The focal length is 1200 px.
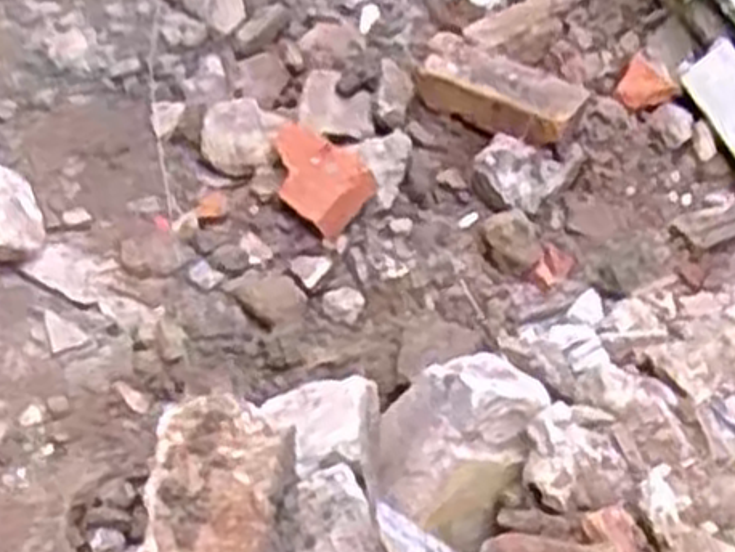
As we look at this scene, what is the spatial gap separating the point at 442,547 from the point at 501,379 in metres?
0.15

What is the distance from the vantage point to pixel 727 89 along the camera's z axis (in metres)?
1.20

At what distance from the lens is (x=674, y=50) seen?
1208 millimetres

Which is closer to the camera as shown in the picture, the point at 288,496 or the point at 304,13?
the point at 288,496

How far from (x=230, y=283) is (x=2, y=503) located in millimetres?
294

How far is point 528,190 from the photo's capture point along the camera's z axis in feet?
3.81

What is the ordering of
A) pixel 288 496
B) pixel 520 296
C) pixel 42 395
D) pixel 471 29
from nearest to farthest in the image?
pixel 288 496, pixel 42 395, pixel 520 296, pixel 471 29

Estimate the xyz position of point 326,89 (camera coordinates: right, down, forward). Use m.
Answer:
(-0.041, -0.187, 1.210)

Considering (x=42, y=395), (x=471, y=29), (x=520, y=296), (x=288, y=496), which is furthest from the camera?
(x=471, y=29)

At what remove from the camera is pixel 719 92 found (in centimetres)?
119.7

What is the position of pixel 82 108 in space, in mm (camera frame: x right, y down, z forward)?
(-290, -170, 1220)

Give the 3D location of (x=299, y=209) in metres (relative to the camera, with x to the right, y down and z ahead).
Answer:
(-0.065, -0.063, 1.142)

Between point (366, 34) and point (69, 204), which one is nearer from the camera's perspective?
point (69, 204)

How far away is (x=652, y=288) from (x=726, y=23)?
10.96 inches

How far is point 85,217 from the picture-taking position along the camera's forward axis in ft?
3.67

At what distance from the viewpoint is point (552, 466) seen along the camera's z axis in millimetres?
962

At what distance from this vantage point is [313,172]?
1149 millimetres

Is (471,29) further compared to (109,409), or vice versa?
(471,29)

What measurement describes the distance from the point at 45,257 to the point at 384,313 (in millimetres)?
310

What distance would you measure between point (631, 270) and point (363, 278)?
25.6 cm

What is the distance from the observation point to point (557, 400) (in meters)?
1.02

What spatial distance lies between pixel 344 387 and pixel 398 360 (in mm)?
74

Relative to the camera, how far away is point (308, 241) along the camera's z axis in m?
1.13
